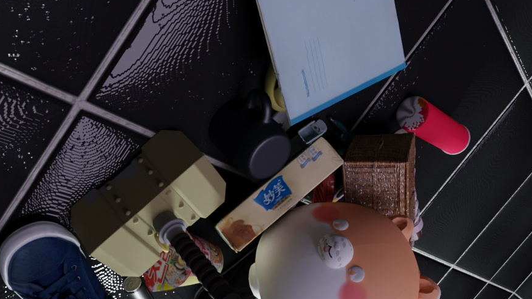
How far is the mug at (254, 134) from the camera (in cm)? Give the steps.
Opposite edges: (229, 100), (268, 178)
Physical size parallel to the image plane ~ 12.3 cm
Apparent size = sqrt((268 - 229)**2 + (178 - 100)**2) = 87 px
Focal length ~ 560 px
Distance from the camera = focal length * physical size / apparent size = 560 * 12.3 / 87 = 79.2 cm
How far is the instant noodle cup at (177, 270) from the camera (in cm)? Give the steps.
Opposite edges: (145, 284), (220, 248)
Physical size parallel to the image plane ~ 12.9 cm
Apparent size = sqrt((220 - 145)**2 + (284 - 248)**2) = 83 px
Distance from the camera = focal length * physical size / apparent size = 560 * 12.9 / 83 = 87.0 cm
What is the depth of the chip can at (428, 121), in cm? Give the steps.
Opposite edges: (399, 105), (465, 148)
Physical size parallel to the image plane ~ 16.1 cm
Apparent size = sqrt((465 - 399)**2 + (148 - 105)**2) = 79 px
Distance from the camera = focal length * physical size / apparent size = 560 * 16.1 / 79 = 114.1 cm
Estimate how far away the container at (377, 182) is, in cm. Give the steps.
Opposite edges: (404, 133), (412, 245)
Physical size parallel to the image plane ~ 20.0 cm
Apparent size = sqrt((412 - 404)**2 + (245 - 133)**2) = 112 px
Distance from the camera = focal length * physical size / apparent size = 560 * 20.0 / 112 = 100.0 cm
